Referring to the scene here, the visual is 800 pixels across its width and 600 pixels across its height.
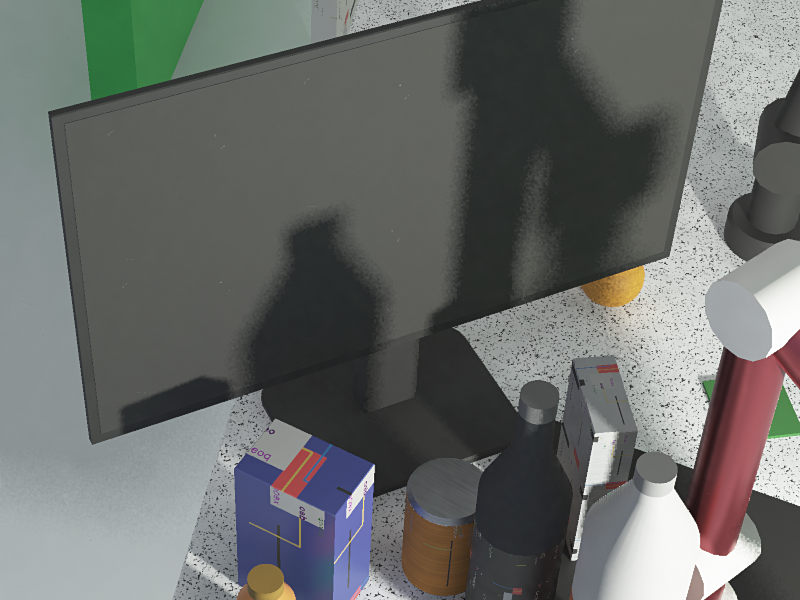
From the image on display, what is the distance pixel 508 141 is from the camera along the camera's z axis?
1516 millimetres

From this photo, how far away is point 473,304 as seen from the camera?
1645mm

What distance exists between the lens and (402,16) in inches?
85.46

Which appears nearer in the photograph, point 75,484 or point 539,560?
point 539,560

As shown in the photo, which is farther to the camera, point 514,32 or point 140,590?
point 140,590

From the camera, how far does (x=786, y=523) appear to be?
1640 millimetres

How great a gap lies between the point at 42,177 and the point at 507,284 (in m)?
1.738

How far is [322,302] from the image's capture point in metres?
1.547

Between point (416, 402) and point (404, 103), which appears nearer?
point (404, 103)

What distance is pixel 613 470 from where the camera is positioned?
1512mm

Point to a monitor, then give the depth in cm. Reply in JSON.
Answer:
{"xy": [372, 215], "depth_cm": 150.1}

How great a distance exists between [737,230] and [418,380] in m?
0.398

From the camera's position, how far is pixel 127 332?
1461 millimetres

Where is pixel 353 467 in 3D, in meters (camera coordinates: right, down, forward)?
(-0.038, 0.138, 1.455)

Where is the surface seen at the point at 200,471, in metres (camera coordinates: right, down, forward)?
(-0.309, 0.266, 2.739)

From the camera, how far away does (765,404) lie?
51.93 inches

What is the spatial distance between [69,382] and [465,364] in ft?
4.132

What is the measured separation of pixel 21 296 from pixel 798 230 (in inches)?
60.69
